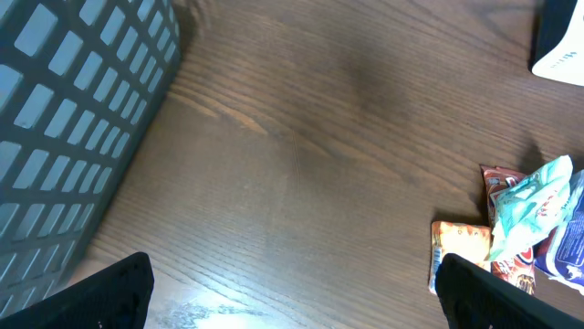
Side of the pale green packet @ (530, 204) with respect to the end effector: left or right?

Right.

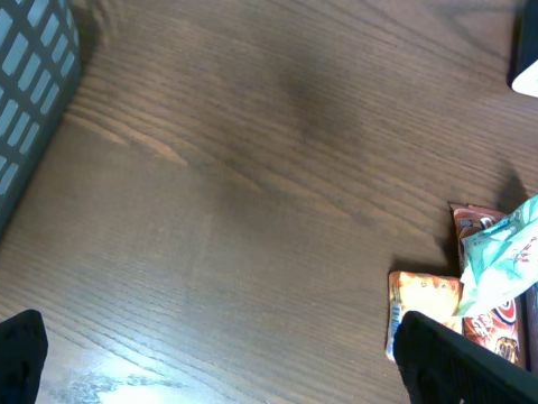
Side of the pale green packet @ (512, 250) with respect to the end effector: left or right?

Right.

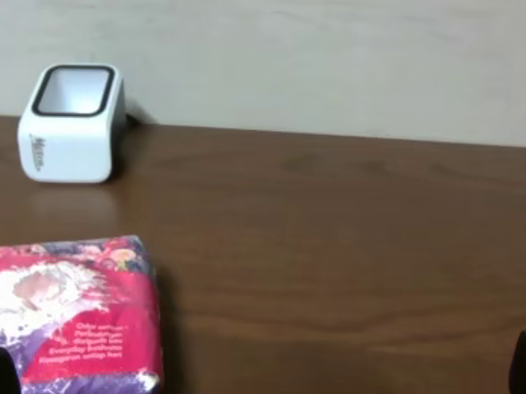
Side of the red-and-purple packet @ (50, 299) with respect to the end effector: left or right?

Left.

